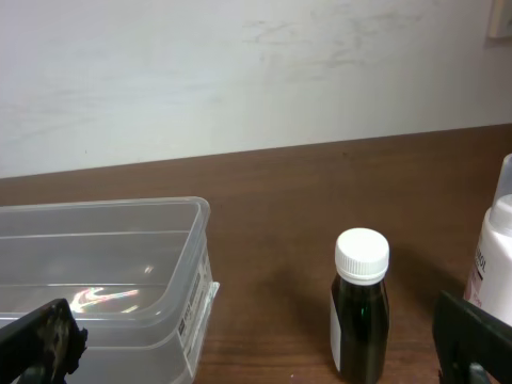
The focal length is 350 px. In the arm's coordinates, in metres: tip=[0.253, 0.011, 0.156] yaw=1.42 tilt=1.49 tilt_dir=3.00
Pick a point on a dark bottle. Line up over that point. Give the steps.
Dark bottle: at (361, 304)
Where the gripper would land: below the picture
Gap right in the picture: about 0.060 m
Gap up in the picture: about 0.080 m
Picture right, in the arm's axes = (cos(yaw), sin(yaw)) = (cos(1.42), sin(1.42)) = (0.150, 0.989)
Picture up, in the arm's axes = (-sin(yaw), cos(yaw)) = (-0.989, 0.150)
Move = gap right * picture right + gap up * picture up = 0.060 * (0.150, 0.989) + 0.080 * (-0.989, 0.150) = (-0.070, 0.071) m
Goal = tip + move = (0.253, 0.011) + (-0.070, 0.071) = (0.183, 0.082) m
Length of the move = sqrt((-0.070)^2 + 0.071^2) = 0.100 m
Lined up before moving (within 0.02 m)? 0.100 >= 0.02, so no
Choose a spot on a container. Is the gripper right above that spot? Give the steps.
Container: at (50, 283)
Where the gripper would land: below the picture
Gap right in the picture: about -0.230 m
Gap up in the picture: about 0.209 m
Picture right, in the arm's axes = (cos(yaw), sin(yaw)) = (cos(1.42), sin(1.42)) = (0.150, 0.989)
Picture up, in the arm's axes = (-sin(yaw), cos(yaw)) = (-0.989, 0.150)
Move = gap right * picture right + gap up * picture up = -0.230 * (0.150, 0.989) + 0.209 * (-0.989, 0.150) = (-0.241, -0.196) m
Goal = tip + move = (0.253, 0.011) + (-0.241, -0.196) = (0.012, -0.185) m
Length of the move = sqrt((-0.241)^2 + (-0.196)^2) = 0.311 m
Lined up (within 0.02 m)? 0.311 >= 0.02, so no
